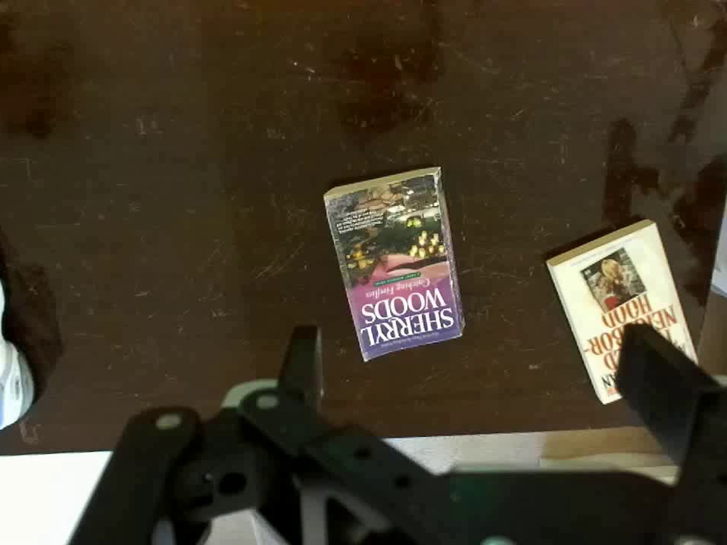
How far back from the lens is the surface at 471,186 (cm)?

About 53.7 centimeters.

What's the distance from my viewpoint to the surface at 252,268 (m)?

About 0.575 meters.

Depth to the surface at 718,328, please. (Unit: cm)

About 101.4 centimeters.

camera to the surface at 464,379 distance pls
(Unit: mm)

About 616 millimeters.

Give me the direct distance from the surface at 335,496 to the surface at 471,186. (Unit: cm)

About 47.6 centimeters.

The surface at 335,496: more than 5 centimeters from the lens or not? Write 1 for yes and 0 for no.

1

